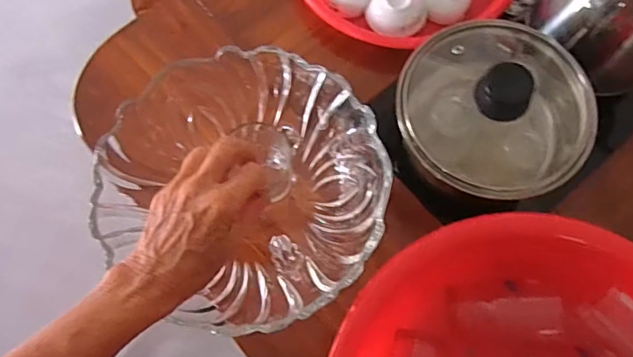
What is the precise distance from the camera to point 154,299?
331mm

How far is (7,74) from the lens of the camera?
1.542 metres

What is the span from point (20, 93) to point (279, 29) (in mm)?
1299

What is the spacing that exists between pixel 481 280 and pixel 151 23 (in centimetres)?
43.3

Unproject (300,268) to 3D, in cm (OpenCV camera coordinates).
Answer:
(-1.4, 8.0, 44.6)

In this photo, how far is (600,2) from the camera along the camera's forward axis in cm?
44.7

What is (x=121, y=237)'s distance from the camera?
40.9cm

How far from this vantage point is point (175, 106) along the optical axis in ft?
1.501

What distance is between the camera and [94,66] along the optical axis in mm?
547

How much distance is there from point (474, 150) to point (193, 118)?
261mm

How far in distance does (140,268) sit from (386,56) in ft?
1.158

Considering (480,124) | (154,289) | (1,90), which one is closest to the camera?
(154,289)

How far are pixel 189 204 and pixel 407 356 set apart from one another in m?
0.220

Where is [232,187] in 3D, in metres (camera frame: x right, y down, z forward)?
(-0.057, 0.006, 0.346)

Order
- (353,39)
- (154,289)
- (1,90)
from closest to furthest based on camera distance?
(154,289)
(353,39)
(1,90)

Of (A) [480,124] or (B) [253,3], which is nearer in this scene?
(A) [480,124]

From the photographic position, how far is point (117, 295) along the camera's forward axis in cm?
32.3

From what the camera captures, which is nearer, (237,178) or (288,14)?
(237,178)

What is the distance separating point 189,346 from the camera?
1196 mm

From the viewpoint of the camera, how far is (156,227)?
352mm

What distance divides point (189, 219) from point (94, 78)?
0.934ft

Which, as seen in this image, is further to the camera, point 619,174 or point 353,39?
point 353,39

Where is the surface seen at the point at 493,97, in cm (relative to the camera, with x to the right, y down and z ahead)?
(13.9, -6.3, 39.7)
